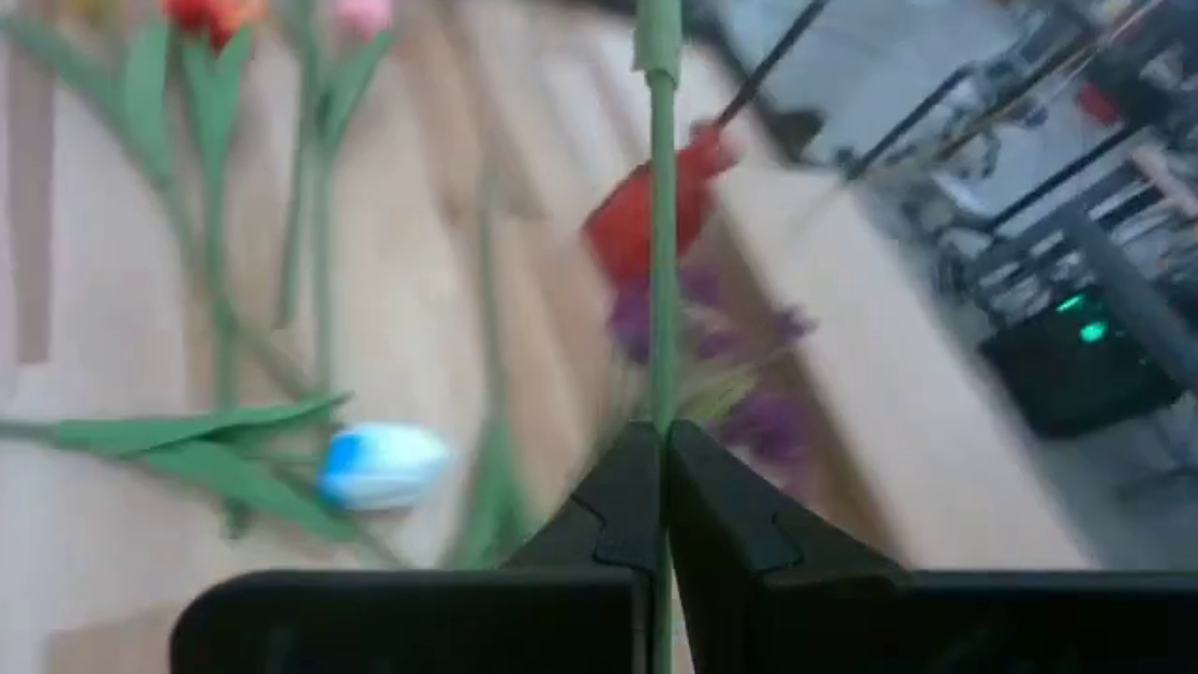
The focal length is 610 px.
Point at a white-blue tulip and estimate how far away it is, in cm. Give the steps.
Position in the image: (388, 459)
Endpoints: (385, 424), (385, 508)
Span in the image = 508 - 424 = 84 px
Physical span: about 3.6 cm
Depth = focal length * physical span / span in the image = 610 * 3.6 / 84 = 26.1 cm
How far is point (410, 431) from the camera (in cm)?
26.8
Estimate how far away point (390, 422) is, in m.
0.29
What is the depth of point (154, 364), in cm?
25.1
